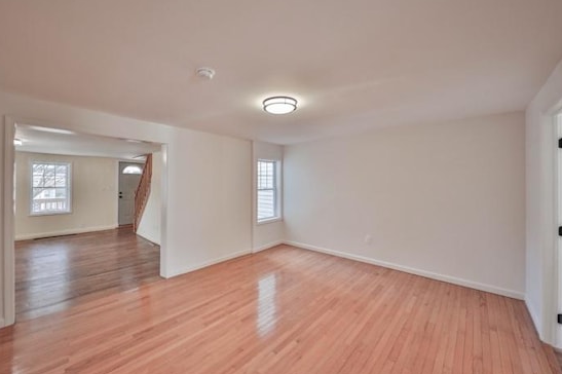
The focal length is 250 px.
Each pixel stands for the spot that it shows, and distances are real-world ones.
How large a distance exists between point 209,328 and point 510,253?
3.74m

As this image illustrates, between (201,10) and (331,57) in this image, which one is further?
(331,57)

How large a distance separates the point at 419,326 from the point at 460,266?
1547 millimetres

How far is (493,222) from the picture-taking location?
3412 millimetres

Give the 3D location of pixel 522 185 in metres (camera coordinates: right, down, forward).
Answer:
(2.95, -0.03, 3.22)

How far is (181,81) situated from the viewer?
208 cm

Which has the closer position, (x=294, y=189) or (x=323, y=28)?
(x=323, y=28)

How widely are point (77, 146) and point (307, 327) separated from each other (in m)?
6.02

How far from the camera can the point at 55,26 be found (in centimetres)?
130

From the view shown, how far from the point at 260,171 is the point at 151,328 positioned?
3.73 m

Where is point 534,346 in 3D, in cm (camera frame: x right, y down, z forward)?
(221, 139, 235)

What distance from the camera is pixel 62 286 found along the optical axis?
3.35 metres

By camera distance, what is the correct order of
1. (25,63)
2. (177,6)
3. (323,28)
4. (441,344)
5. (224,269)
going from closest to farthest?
(177,6) < (323,28) < (25,63) < (441,344) < (224,269)

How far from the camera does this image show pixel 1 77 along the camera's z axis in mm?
1953

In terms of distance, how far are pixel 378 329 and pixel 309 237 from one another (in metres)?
2.87

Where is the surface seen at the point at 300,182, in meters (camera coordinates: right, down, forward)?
(0.41, -0.12, 5.48)

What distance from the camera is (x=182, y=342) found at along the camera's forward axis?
2.24 metres

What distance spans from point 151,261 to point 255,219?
2.10 m

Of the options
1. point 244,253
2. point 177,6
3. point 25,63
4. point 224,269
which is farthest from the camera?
point 244,253

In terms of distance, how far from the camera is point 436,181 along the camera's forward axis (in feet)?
12.5

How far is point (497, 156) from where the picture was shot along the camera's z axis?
3357 millimetres

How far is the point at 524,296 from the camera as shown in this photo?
3.22 metres
